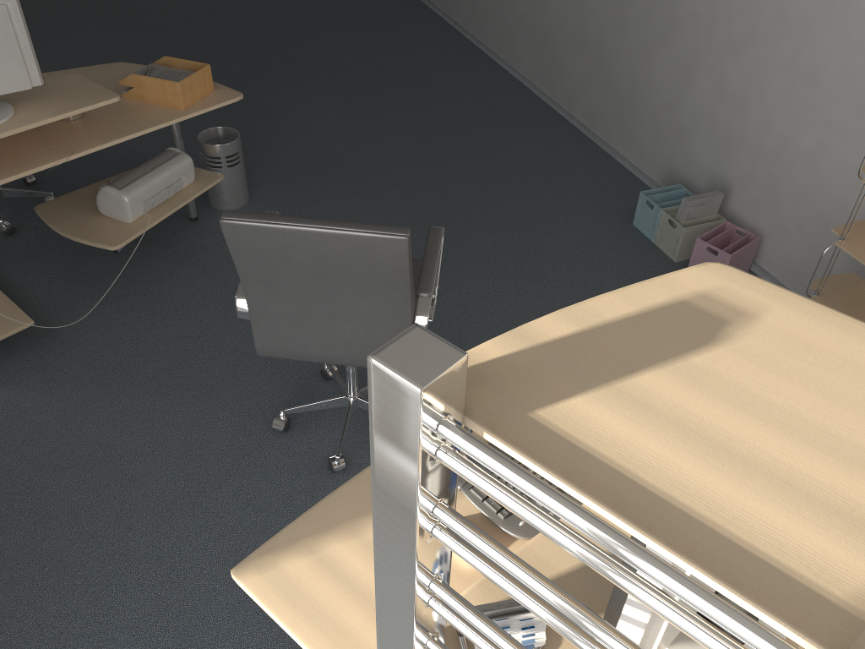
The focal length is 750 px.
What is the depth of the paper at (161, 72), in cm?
318.7
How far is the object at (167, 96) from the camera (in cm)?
321.1
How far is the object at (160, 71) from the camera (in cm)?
317.6
